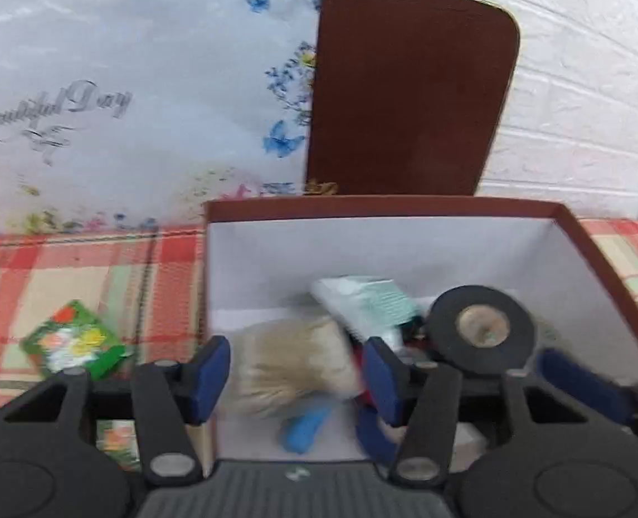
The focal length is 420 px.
Any black tape roll in view?
Answer:
yes
At which pixel can you see the open box, and how far away, in mm? If it isn't there, say "absent".
Answer:
(378,209), 268 mm
Using depth, how far is the point at (632,244) from the green packet at (74,342)? Use mm. If it isn't there, say "absent".
Answer:
about 661 mm
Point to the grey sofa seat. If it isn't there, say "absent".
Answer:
absent
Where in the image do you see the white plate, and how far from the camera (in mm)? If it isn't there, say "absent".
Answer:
absent
